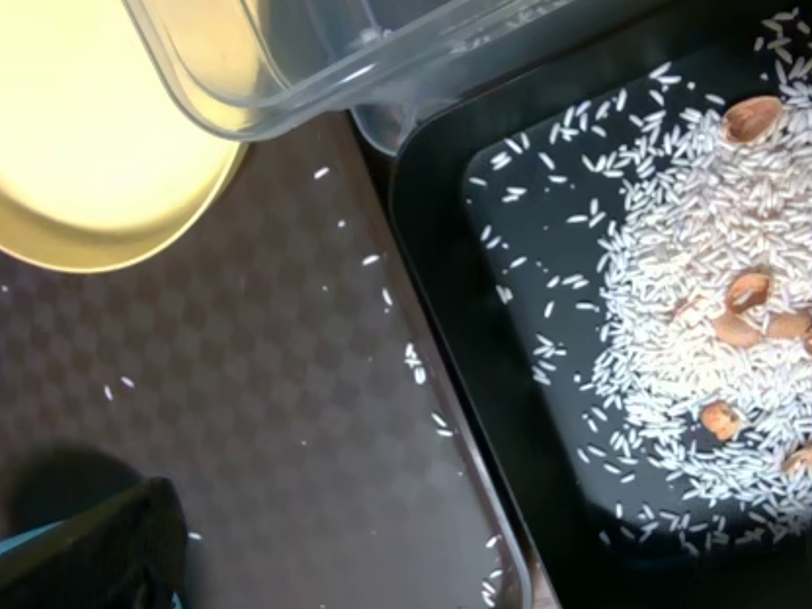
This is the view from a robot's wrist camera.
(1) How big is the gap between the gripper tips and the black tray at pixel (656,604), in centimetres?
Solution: I estimate 15.9 cm.
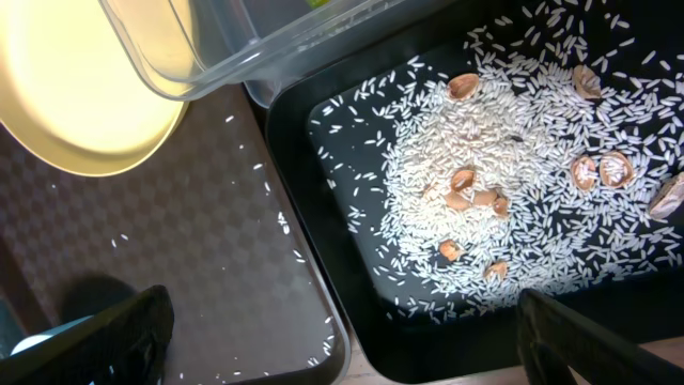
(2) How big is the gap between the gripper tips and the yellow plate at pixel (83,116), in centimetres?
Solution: I estimate 26.7 cm.
